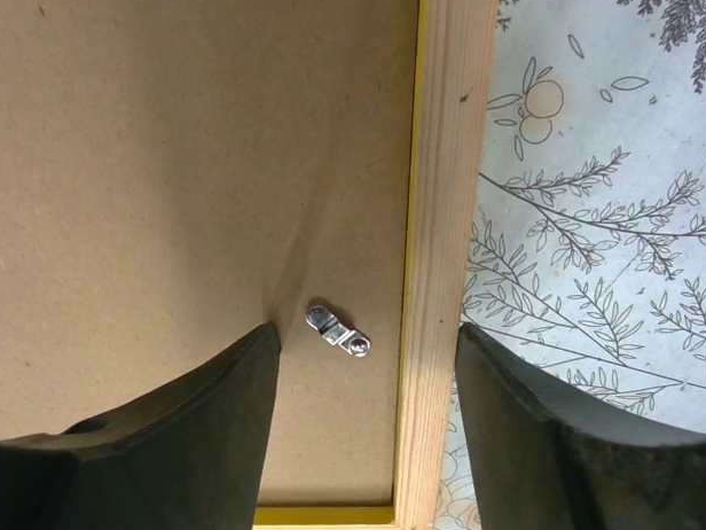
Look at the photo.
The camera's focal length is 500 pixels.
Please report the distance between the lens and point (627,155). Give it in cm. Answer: around 13.5 cm
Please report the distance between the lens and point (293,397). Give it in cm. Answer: around 16.5 cm
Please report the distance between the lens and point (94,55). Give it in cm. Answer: around 11.8 cm
